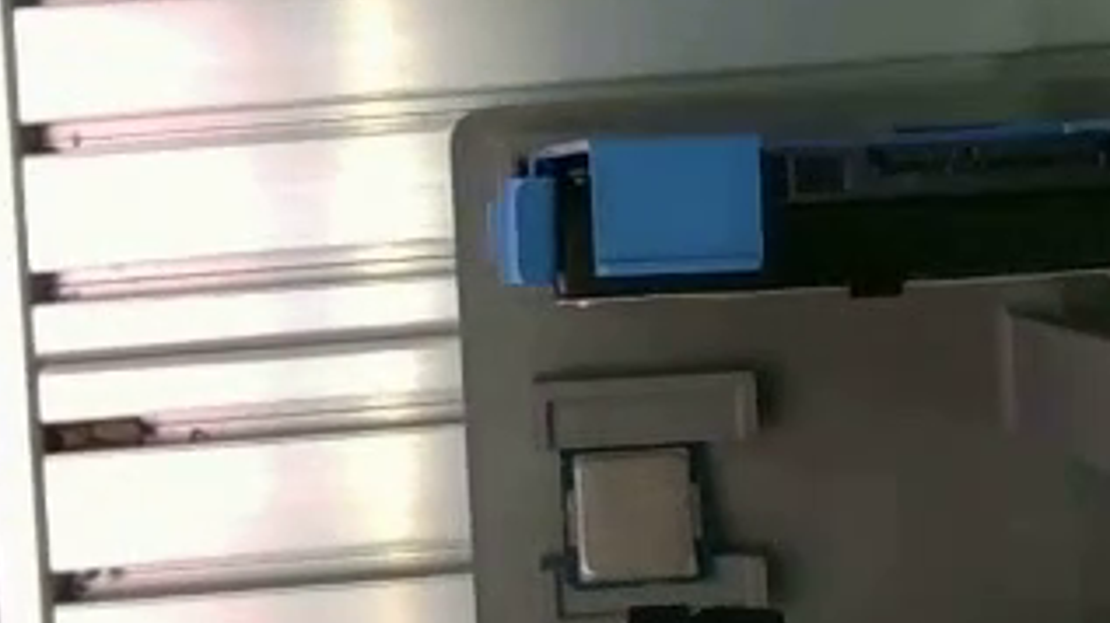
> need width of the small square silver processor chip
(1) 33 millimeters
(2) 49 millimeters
1
